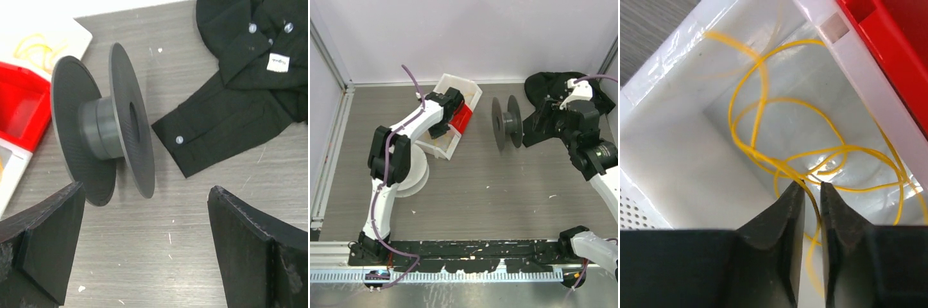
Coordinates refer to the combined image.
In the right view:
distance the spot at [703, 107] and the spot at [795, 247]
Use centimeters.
The segment joining the spot at [703, 107] and the spot at [795, 247] has a length of 12 cm.

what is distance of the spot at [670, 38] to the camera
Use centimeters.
In this image, the depth of the spot at [670, 38] is roughly 10 cm.

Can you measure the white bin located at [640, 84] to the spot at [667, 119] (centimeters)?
The real-world distance between the white bin located at [640, 84] and the spot at [667, 119] is approximately 4 cm.

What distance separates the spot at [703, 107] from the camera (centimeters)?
Seen from the camera, the spot at [703, 107] lies at a depth of 19 cm.

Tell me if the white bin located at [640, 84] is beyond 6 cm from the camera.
Yes.

